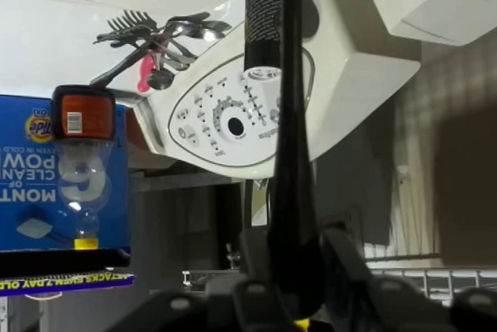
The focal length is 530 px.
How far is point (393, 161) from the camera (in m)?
0.939
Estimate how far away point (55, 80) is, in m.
0.809
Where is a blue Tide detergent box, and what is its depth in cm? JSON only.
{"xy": [33, 175], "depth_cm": 85.8}
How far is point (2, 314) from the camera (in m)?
2.062
